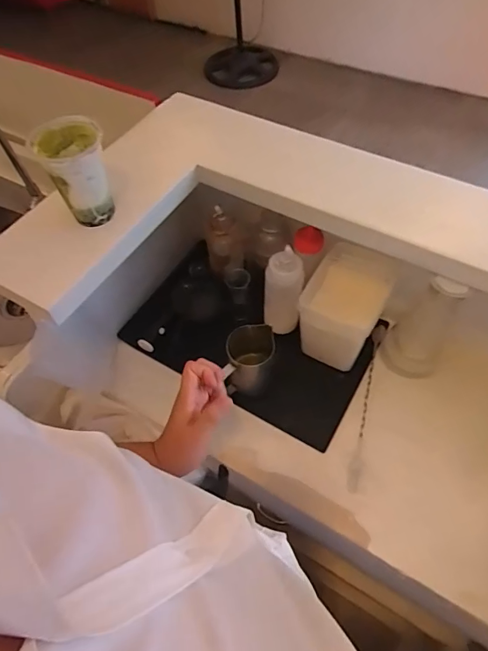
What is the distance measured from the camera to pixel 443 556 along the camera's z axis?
634 mm

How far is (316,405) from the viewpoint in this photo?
0.774m

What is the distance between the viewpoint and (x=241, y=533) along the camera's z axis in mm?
310

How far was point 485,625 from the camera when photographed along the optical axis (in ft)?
1.913

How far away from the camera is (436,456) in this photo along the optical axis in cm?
70.9

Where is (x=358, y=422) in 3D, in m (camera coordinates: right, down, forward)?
(0.194, 0.164, 0.726)

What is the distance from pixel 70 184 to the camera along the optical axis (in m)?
0.538

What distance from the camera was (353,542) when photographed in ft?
2.090

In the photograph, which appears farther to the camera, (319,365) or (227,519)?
(319,365)

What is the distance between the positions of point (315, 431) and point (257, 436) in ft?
0.368

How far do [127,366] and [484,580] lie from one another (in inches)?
25.92

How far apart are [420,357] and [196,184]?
0.488 m

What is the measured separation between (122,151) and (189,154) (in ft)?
0.382

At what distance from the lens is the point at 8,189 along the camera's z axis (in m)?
1.064

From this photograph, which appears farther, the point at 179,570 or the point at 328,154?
the point at 328,154

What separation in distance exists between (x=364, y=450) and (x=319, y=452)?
2.95 inches

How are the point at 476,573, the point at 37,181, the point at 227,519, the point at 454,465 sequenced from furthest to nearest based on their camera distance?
the point at 37,181
the point at 454,465
the point at 476,573
the point at 227,519

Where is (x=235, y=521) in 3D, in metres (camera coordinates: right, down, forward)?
(-0.006, 0.145, 0.318)

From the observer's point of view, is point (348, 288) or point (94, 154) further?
point (348, 288)

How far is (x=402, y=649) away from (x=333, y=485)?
2.340ft

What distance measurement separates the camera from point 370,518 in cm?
65.7

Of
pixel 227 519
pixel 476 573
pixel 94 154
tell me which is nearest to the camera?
pixel 227 519

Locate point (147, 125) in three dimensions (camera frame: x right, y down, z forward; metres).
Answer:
(-0.168, -0.348, 0.748)
